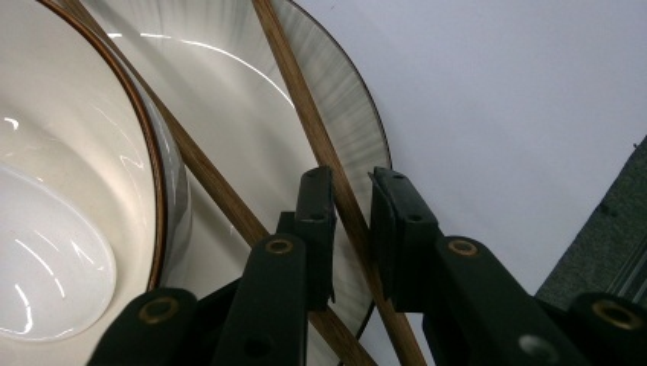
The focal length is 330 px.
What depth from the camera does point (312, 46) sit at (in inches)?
4.93

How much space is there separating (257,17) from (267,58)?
1.6cm

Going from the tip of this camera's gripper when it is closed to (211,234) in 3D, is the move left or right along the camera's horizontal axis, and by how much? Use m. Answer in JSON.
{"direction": "left", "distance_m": 0.052}

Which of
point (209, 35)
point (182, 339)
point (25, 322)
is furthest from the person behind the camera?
point (209, 35)

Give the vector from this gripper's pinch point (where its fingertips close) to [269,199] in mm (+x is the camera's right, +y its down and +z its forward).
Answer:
(-30, 0, 21)

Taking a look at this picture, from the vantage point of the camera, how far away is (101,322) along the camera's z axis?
10.8 cm

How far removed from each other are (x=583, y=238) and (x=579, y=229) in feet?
2.861

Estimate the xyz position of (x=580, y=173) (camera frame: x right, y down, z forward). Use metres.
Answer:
(0.125, -0.005, 0.159)

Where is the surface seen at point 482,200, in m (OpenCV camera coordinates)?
(0.074, 0.008, 0.152)

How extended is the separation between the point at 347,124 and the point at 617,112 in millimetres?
147

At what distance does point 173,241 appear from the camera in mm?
71

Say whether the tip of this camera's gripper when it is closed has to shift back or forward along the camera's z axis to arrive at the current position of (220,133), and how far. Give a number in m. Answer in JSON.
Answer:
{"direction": "forward", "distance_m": 0.022}

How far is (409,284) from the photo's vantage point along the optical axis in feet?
0.256

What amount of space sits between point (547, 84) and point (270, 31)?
0.450 ft

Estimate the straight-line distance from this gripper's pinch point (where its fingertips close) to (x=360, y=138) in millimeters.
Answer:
25

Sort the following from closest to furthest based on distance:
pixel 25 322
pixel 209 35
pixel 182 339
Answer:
1. pixel 182 339
2. pixel 25 322
3. pixel 209 35

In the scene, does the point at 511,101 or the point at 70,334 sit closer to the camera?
the point at 70,334

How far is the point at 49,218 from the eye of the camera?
9.9 centimetres

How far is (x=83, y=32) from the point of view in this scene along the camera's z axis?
70 millimetres

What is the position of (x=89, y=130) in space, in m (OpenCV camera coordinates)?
(-0.079, -0.018, 0.112)

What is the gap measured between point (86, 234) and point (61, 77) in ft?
0.154

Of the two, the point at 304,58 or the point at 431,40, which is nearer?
the point at 304,58

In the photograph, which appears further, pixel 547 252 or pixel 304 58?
pixel 547 252

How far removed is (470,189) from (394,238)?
9.0cm

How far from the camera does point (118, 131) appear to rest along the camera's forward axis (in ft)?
0.356

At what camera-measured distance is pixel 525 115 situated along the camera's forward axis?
160 mm

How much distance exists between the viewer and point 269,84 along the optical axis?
0.440ft
